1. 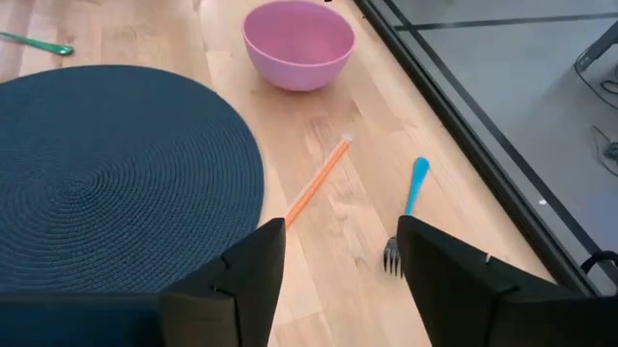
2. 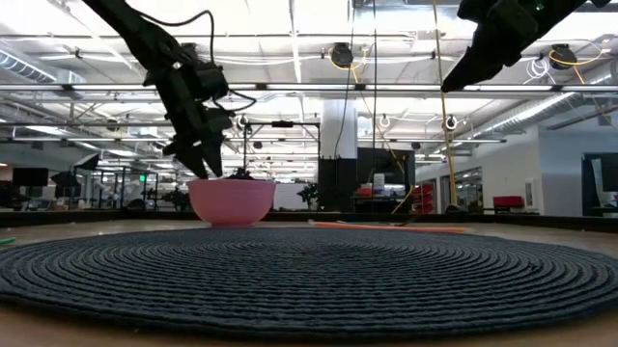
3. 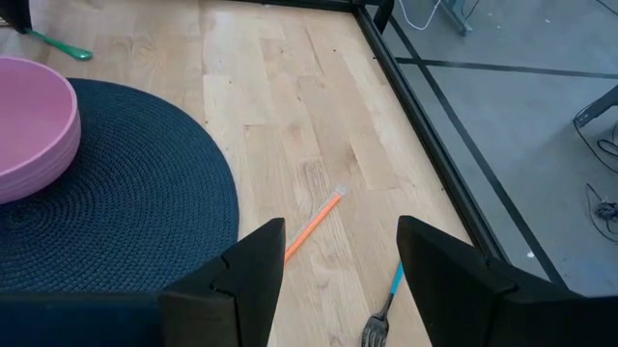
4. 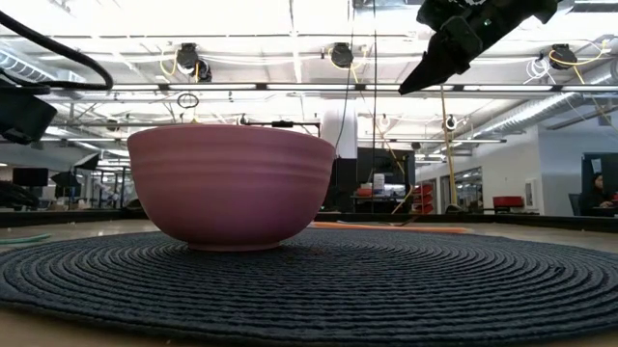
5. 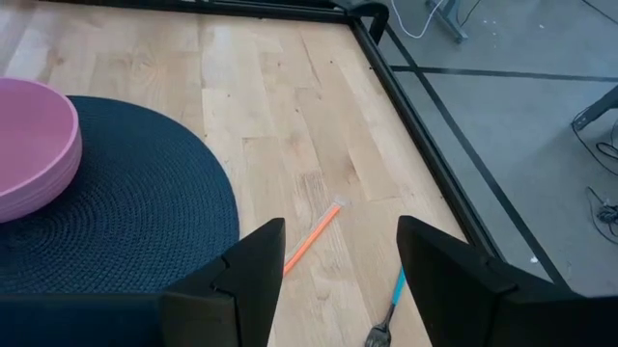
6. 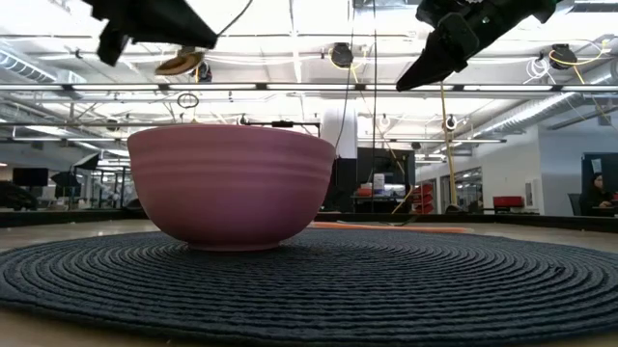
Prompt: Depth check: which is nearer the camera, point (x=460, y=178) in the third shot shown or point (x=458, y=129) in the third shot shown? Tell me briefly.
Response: Point (x=460, y=178) in the third shot shown, it seems.

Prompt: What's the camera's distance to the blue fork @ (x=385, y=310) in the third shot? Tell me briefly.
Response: About 12.1 inches from the camera.

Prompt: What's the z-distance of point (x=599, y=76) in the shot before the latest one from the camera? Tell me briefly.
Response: 114.2 inches from the camera.

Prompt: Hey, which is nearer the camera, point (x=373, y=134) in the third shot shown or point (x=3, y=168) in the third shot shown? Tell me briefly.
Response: The nearer one is point (x=3, y=168) in the third shot shown.

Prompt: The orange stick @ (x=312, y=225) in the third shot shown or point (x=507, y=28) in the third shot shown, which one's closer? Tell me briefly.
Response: the orange stick @ (x=312, y=225) in the third shot shown

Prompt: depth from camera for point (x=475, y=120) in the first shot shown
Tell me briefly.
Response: I'd say 71.3 inches.

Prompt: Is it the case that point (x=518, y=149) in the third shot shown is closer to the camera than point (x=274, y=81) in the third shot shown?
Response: No

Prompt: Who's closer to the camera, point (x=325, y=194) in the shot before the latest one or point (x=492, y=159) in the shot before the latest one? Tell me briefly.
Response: It's point (x=325, y=194) in the shot before the latest one.

